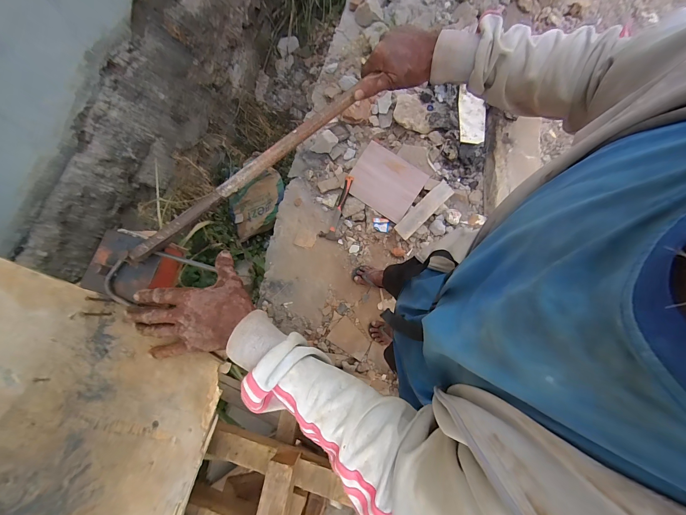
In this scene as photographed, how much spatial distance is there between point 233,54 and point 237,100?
0.819 feet

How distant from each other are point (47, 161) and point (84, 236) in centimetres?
29.0

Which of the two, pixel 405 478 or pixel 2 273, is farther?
pixel 2 273

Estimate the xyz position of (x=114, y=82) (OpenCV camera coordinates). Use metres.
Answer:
(-0.948, -0.725, 1.225)

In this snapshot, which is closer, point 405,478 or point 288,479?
point 405,478

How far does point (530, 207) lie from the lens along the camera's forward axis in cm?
25.1

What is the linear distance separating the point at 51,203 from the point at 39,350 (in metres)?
1.013

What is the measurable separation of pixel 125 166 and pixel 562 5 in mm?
2620

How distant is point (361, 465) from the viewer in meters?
0.292

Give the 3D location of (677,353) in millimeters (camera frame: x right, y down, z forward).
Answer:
(136, 39, 121)

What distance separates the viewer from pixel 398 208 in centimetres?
148.9

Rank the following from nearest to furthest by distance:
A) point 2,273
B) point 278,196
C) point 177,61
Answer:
point 2,273, point 177,61, point 278,196

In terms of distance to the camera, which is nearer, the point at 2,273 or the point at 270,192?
the point at 2,273

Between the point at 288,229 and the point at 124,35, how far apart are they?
1038mm

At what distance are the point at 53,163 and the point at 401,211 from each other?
1.424m

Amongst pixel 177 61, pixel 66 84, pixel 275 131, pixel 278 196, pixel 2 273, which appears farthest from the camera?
pixel 275 131

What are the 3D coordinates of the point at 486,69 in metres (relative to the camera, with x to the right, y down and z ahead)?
(0.191, -0.249, 0.394)

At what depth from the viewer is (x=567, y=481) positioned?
135 mm

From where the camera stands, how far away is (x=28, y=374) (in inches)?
15.68

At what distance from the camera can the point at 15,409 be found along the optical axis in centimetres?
38.8

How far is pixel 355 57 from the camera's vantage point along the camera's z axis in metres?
1.657

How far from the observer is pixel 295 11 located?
1.980 m

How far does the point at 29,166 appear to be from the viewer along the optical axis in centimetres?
103.1
